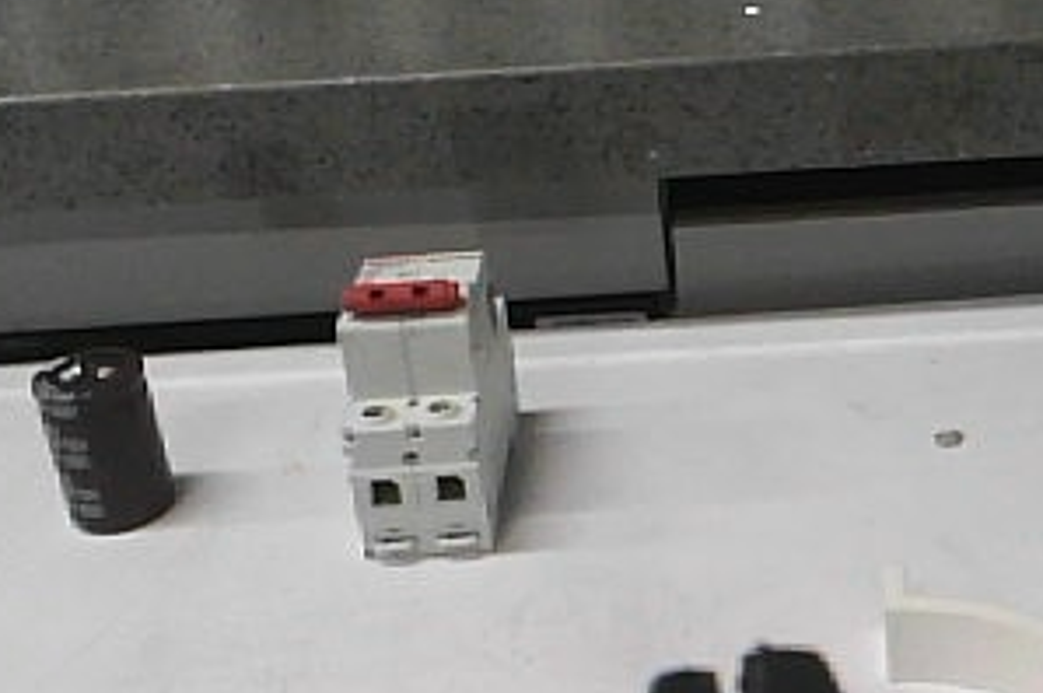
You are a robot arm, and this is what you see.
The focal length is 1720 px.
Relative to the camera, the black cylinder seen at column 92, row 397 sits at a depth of 0.477 metres.
